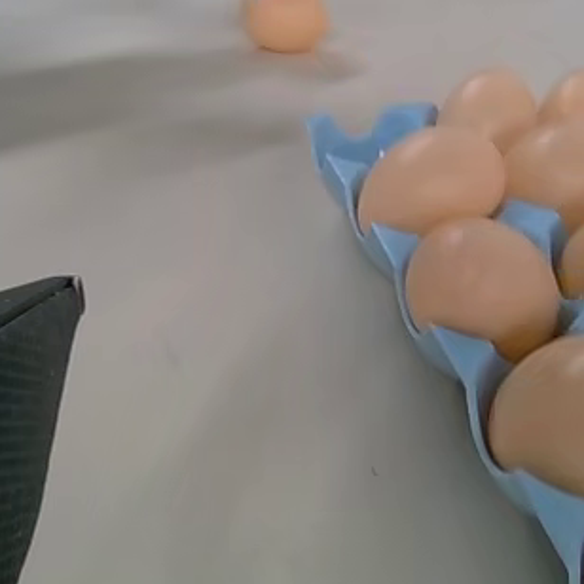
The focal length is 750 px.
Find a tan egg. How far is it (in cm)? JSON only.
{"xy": [480, 281], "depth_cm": 21.0}
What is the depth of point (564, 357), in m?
0.181
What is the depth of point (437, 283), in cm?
21.2
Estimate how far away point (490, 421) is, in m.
0.188
